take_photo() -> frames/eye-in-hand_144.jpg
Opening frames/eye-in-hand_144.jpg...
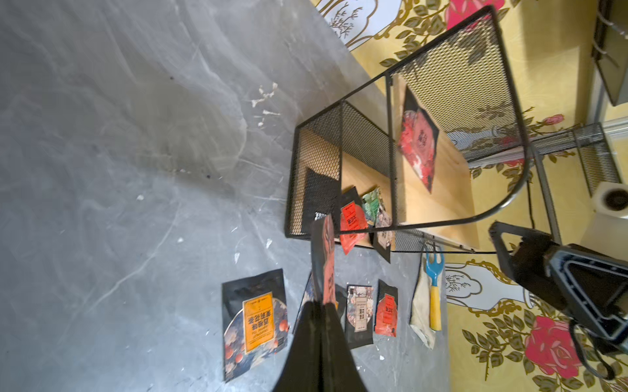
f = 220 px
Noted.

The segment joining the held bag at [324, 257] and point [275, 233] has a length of 19.6 cm.
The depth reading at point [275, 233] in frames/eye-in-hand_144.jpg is 29.1 cm.
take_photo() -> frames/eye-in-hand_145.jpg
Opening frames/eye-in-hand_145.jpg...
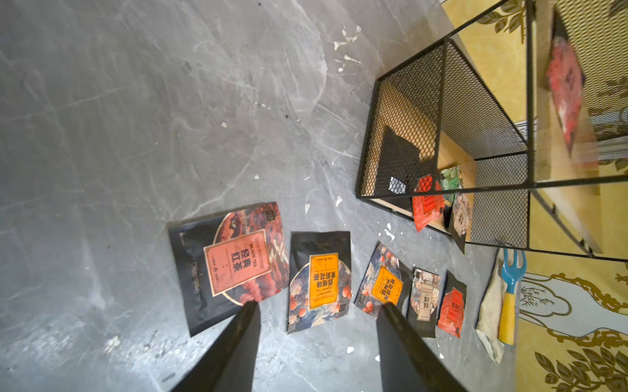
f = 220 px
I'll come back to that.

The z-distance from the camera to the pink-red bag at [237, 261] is 18.8 cm.
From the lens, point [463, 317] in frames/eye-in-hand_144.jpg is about 72.1 cm away.
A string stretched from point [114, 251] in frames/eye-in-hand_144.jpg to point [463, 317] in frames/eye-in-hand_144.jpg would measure 91.5 cm.
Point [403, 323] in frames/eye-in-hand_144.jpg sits 49.4 cm from the camera.
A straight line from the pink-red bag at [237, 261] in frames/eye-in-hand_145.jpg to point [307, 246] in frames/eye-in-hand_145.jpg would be 7.1 cm long.
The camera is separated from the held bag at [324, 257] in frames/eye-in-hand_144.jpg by 10.5 cm.
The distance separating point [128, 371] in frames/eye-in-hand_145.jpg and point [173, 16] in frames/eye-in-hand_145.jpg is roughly 24.5 cm.
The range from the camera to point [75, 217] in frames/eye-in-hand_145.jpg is 13.8 cm.
